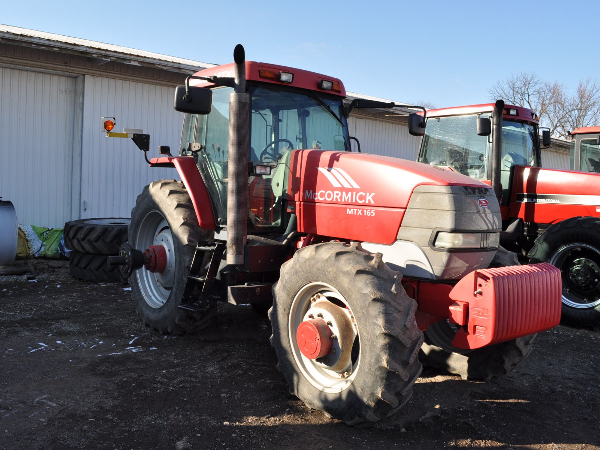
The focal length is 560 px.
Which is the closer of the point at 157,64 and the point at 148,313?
the point at 148,313

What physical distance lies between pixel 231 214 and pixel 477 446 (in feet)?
7.35

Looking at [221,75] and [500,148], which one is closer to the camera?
[221,75]

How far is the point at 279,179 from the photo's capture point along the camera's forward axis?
4.49 metres

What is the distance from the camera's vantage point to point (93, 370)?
4.32 m

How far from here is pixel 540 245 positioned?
6746mm

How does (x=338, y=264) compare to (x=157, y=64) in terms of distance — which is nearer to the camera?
(x=338, y=264)

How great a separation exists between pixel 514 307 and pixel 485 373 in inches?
40.9

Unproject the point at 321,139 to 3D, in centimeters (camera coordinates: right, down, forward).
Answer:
(18, -74, 488)

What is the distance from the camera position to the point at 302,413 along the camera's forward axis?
3.66 m

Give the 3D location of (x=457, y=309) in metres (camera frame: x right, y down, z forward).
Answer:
(0.96, 0.51, 3.44)

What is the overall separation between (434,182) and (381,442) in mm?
1604

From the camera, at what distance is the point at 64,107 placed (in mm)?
9398

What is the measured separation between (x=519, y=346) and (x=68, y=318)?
435 centimetres

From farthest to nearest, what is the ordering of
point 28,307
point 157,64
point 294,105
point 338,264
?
point 157,64, point 28,307, point 294,105, point 338,264

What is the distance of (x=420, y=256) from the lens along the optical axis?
142 inches

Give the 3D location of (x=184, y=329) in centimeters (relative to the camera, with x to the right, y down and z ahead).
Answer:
(-104, 94, 506)

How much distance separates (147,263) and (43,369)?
4.63 ft

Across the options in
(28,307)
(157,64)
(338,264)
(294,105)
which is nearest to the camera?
(338,264)

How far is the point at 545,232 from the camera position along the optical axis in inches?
266

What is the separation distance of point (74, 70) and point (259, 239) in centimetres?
643

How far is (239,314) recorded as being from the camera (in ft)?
20.3

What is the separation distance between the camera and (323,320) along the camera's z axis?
11.9 ft
